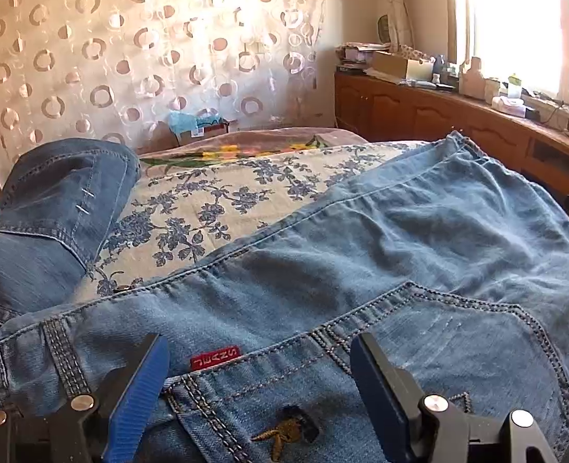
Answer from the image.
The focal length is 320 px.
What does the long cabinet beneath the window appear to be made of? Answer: The cabinet appears to be made of wood.
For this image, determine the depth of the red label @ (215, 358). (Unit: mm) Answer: 130 mm
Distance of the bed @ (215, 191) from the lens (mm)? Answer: 324 mm
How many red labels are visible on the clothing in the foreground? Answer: One red label.
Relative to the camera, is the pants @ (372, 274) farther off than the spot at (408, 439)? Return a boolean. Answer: true
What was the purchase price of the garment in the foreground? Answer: The photo cannot tell.
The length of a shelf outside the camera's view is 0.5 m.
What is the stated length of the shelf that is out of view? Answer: 0.5 m.
